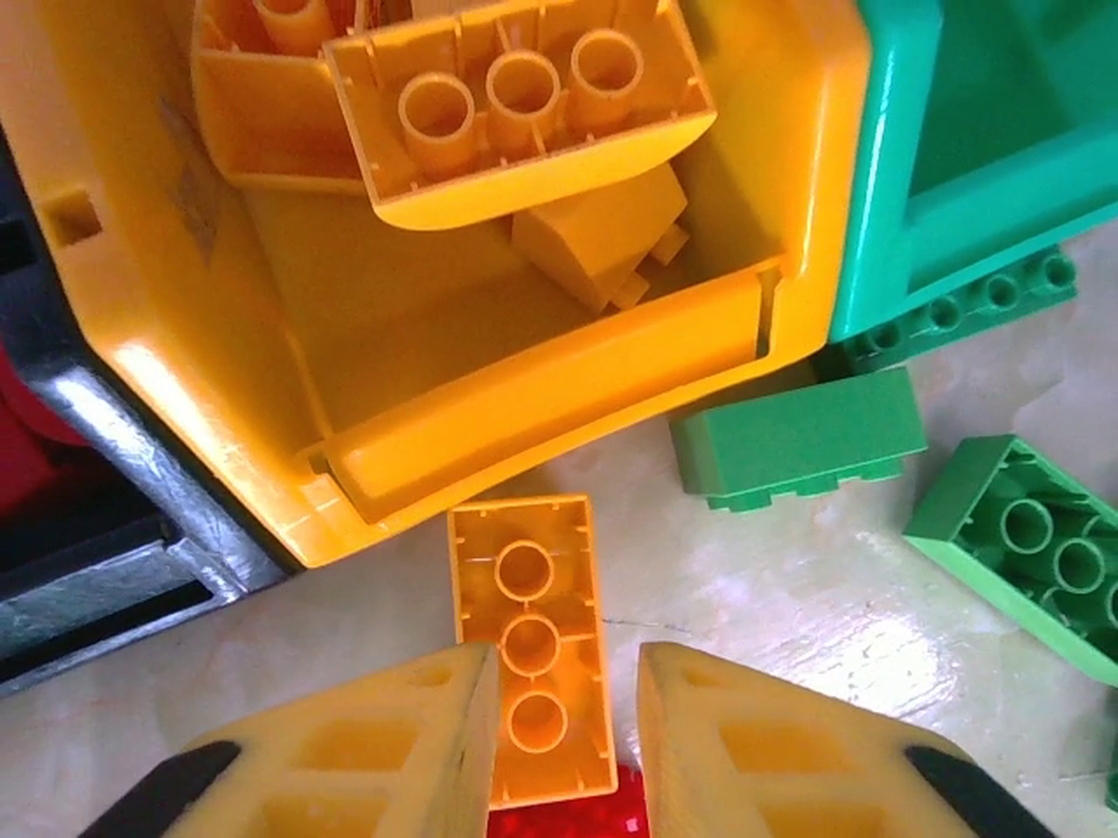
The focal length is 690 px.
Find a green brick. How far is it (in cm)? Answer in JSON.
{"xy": [816, 437], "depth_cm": 14.9}
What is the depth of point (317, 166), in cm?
15.6
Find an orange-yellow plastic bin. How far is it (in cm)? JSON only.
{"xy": [362, 370], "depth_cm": 16.7}
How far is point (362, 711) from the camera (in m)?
0.071
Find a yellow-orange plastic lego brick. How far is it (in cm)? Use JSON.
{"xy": [521, 554], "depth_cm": 15.2}
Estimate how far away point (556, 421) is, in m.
0.137
